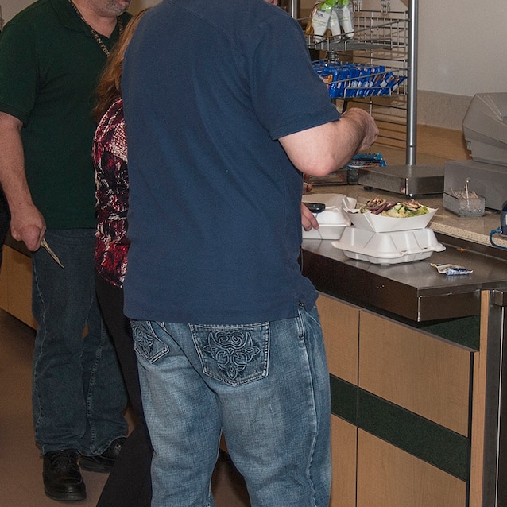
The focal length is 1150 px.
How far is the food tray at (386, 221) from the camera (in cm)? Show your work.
Edges: (349, 216), (434, 215)
Actual span ≈ 19.1 cm
Apparent span = √((434 - 349)² + (216 - 215)²) = 85 px
Depth = focal length · actual span / apparent span = 1150 · 19.1 / 85 = 258.4 cm
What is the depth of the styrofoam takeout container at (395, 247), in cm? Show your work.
Edges: (333, 245), (444, 247)
Actual span ≈ 24.8 cm
Apparent span = √((444 - 333)² + (247 - 245)²) = 111 px
Depth = focal length · actual span / apparent span = 1150 · 24.8 / 111 = 256.9 cm
